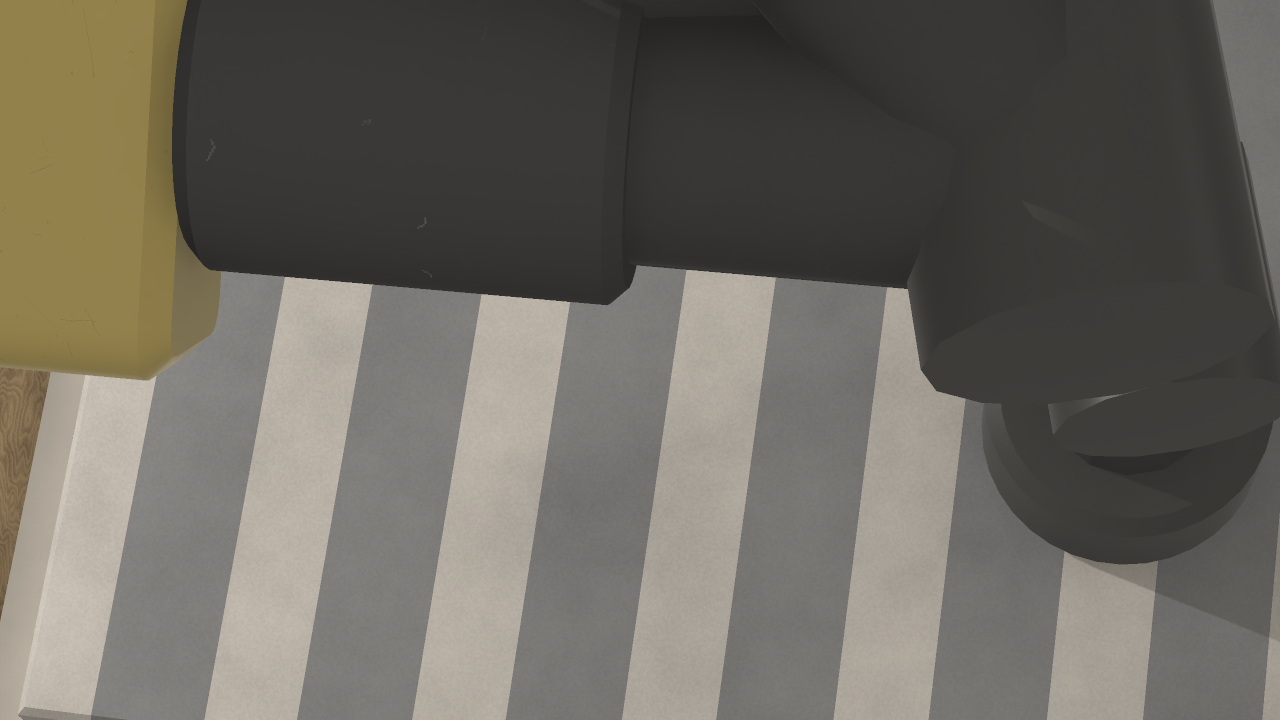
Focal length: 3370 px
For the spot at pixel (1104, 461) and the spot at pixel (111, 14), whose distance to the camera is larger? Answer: spot at pixel (1104, 461)
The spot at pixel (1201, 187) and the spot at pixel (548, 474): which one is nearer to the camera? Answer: spot at pixel (1201, 187)
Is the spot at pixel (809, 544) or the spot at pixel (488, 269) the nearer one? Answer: spot at pixel (488, 269)
